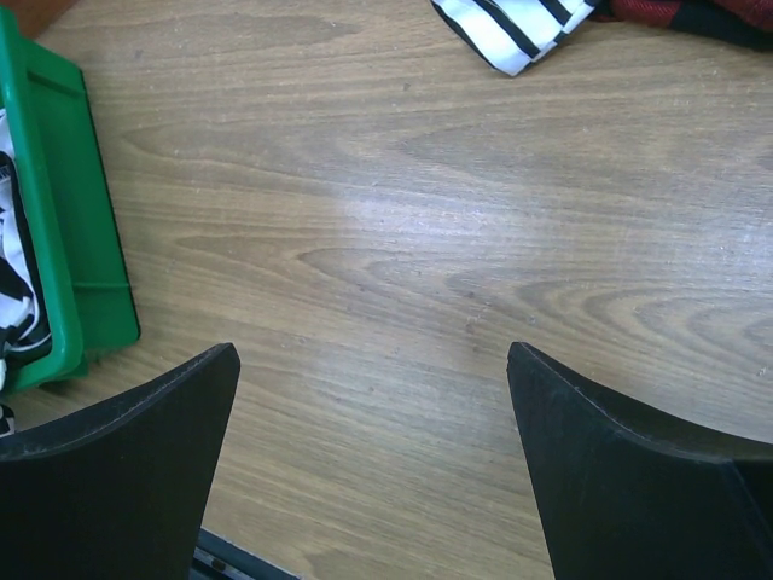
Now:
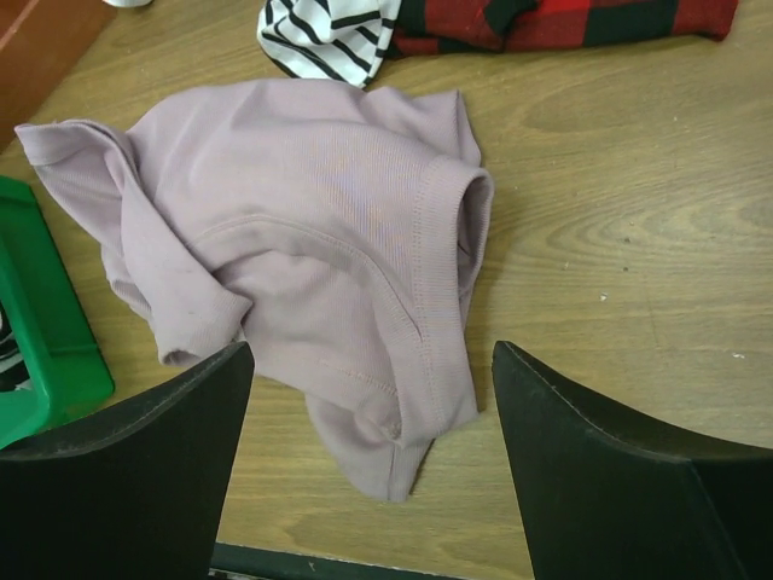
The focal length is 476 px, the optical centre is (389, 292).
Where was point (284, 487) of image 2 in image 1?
[314, 510]
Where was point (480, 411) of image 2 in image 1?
hidden
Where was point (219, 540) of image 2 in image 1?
[227, 540]
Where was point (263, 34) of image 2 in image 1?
out of view
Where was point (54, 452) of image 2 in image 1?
on the gripper
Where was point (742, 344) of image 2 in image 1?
out of view
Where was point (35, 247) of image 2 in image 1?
[77, 149]
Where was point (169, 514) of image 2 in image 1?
on the gripper
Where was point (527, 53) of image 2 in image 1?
out of view
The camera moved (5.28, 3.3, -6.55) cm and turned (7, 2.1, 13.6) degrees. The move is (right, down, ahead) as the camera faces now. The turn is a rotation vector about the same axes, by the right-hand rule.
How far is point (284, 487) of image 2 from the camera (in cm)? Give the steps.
In image 1: (314, 510)
Lens distortion: small
With the camera's turn undone = (314, 510) rotated by (-7, -2.1, -13.6) degrees = (355, 601)
Parallax in y = 601 - 487 = 114 px
Pixels from centre = 601 - 292 = 309 px
Depth = (focal length * move down - pixels from centre * move ahead) / parallax = (476 * 3.3 - 309 * (-6.55)) / 114 = (1570.8 - (-2023.95)) / 114 = 3594.75 / 114 = 31.5 cm
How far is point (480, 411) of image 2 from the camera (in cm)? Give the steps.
In image 1: hidden, so can't triangulate
Depth: about 26.9 cm
